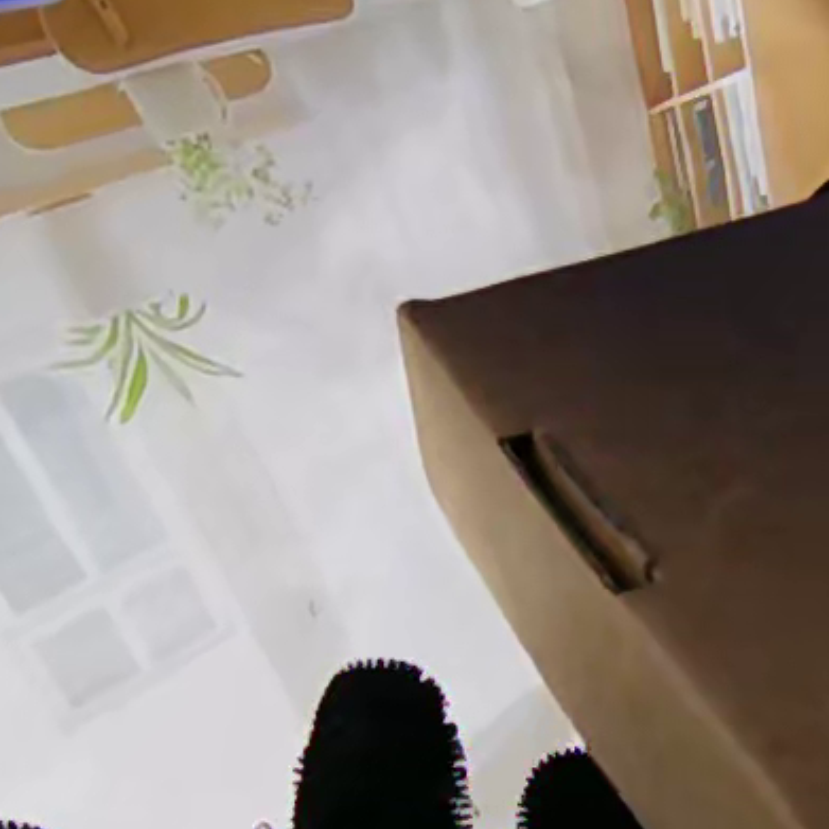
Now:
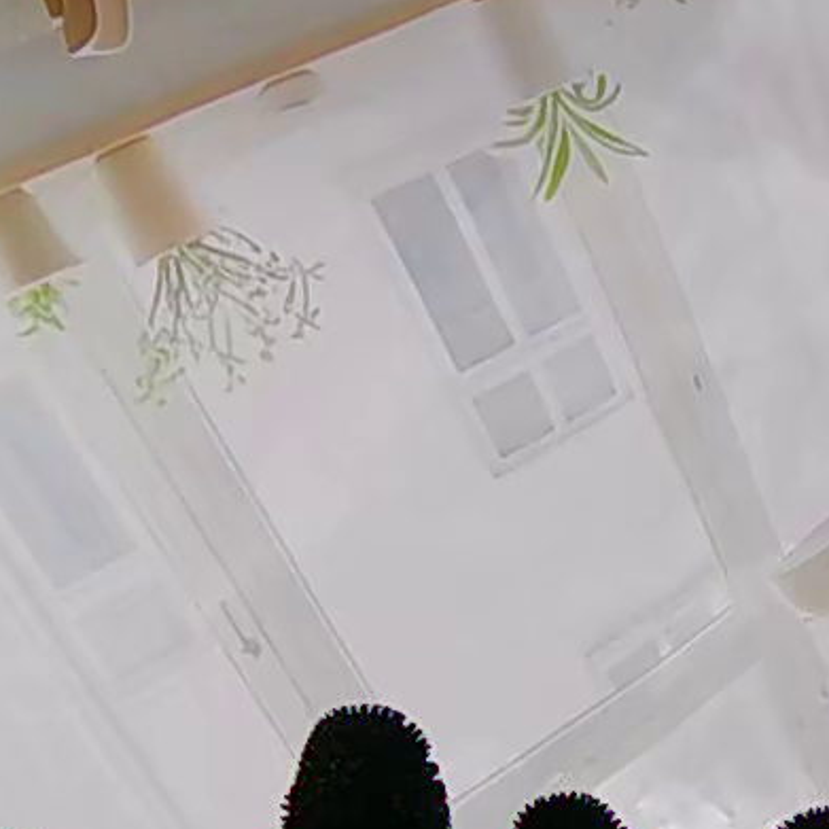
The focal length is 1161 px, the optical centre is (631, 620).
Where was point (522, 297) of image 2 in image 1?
[94, 528]
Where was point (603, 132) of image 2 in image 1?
[187, 352]
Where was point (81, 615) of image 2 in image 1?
out of view
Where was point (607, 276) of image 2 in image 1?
[198, 501]
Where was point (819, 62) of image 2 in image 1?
[429, 284]
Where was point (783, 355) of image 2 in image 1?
[407, 574]
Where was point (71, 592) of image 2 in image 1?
out of view
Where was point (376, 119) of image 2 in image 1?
out of view
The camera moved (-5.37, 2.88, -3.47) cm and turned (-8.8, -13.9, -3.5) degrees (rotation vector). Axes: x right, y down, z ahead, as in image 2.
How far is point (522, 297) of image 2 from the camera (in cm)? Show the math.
Match in image 1: (94, 528)
Lens distortion: small
With the camera's turn undone = (94, 528) rotated by (8.8, 13.9, 3.5) degrees = (410, 335)
Shift in x = 410 - 522 = -112 px
Pixels from centre = 410 - 631 = -221 px
Depth = (focal length * move right - pixels from centre * move ahead) / shift = (1161 * (-5.37) - (-221) * (-3.47)) / (-112) = (-6234.57 - 766.87) / (-112) = -7001.44 / (-112) = 62.5 cm
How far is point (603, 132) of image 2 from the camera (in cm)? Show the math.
Match in image 1: (187, 352)
Lens distortion: small
With the camera's turn undone = (187, 352) rotated by (8.8, 13.9, 3.5) degrees = (497, 159)
Shift in x = 497 - 603 = -106 px
Pixels from centre = 497 - 631 = -134 px
Depth = (focal length * move right - pixels from centre * move ahead) / shift = (1161 * (-5.37) - (-134) * (-3.47)) / (-106) = (-6234.57 - 464.98) / (-106) = -6699.55 / (-106) = 63.2 cm
